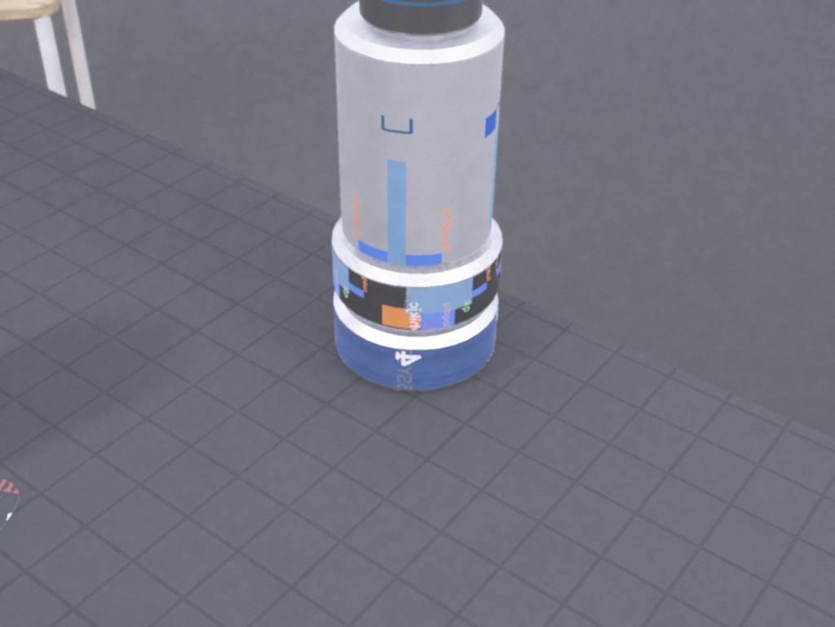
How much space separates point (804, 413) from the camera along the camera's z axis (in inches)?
68.49

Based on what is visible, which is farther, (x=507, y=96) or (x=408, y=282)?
(x=507, y=96)

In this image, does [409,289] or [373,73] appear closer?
[373,73]

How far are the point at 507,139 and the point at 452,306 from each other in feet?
6.526

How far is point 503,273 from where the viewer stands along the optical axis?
2.036 metres

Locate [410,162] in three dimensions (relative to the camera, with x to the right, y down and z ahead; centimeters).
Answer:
(-0.3, -6.6, 46.7)

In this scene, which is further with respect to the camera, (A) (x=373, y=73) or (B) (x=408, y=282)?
(B) (x=408, y=282)

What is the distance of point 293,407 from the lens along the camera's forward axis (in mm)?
533

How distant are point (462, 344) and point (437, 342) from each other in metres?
0.014

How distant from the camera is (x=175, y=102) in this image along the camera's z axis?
2.579 metres

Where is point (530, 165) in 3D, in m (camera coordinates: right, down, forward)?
(0.249, -0.326, 2.363)

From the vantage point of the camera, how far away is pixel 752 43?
113.97 inches

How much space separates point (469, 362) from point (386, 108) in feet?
0.478

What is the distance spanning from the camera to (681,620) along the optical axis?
0.436 m

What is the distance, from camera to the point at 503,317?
0.593 metres

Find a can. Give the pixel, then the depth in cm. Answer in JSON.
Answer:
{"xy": [417, 141], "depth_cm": 46.1}

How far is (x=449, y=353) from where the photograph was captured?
0.528 meters

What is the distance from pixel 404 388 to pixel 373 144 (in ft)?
0.431
